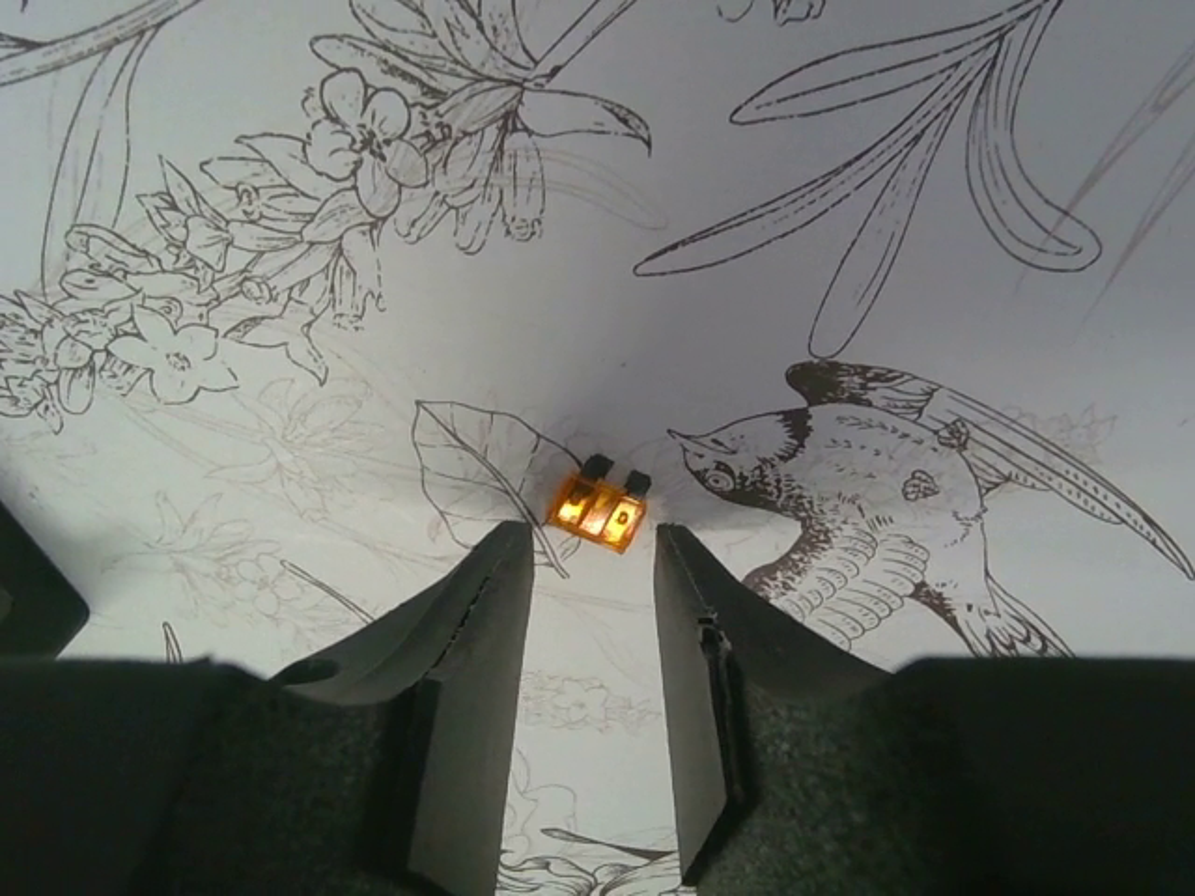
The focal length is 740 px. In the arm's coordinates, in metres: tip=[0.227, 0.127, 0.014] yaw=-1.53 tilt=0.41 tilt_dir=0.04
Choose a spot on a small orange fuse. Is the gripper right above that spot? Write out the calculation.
Small orange fuse: at (600, 512)
Spot straight below the gripper: (576, 527)
Error right in the image ≈ 0.005 m
Error up in the image ≈ 0.003 m
Image right, in the arm's axes = (cos(yaw), sin(yaw)) = (cos(-1.53), sin(-1.53)) = (0.041, -0.999)
Image up, in the arm's axes = (-sin(yaw), cos(yaw)) = (0.999, 0.041)
Move = error right × image right + error up × image up = 0.005 × (0.041, -0.999) + 0.003 × (0.999, 0.041) = (0.003, -0.005) m
New position = tip + move = (0.227, 0.127) + (0.003, -0.005) = (0.230, 0.122) m
Distance to move = √(0.003² + (-0.005)²) = 0.006 m
Lined up (within 0.02 m)? 0.006 < 0.02, so yes
